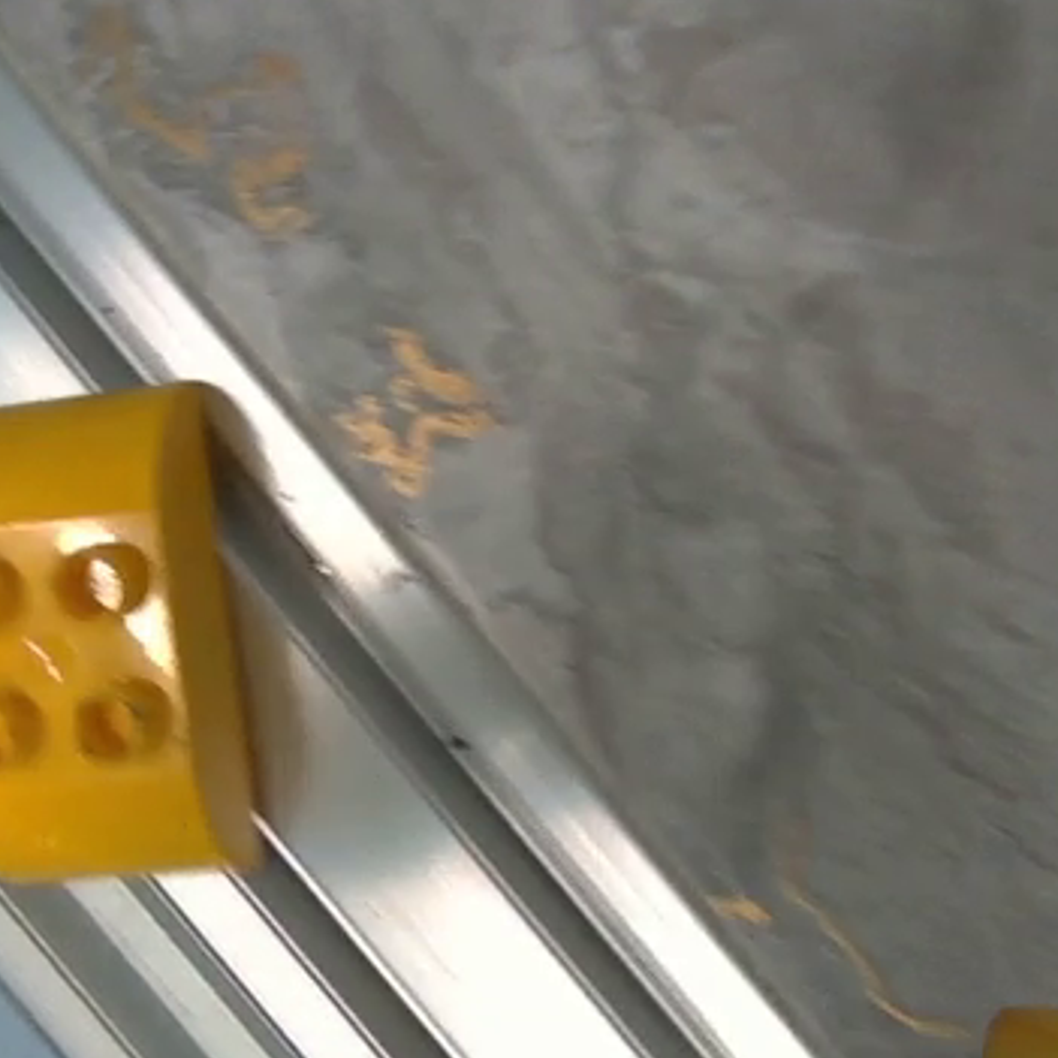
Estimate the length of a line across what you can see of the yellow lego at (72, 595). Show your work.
Physical size ≈ 5.7 cm
Opposite edges: (49, 404), (107, 871)
Size in the image = sqrt((107 - 49)^2 + (871 - 404)^2) = 471 px
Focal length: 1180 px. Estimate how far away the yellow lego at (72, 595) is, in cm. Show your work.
Depth = focal length * physical size / size in the image = 1180 * 5.7 / 471 = 14.3 cm
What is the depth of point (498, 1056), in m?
0.158
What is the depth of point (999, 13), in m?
0.123
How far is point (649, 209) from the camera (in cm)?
13.4
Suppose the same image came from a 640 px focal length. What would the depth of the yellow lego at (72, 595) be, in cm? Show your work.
Depth = focal length * physical size / size in the image = 640 * 5.7 / 471 = 7.7 cm
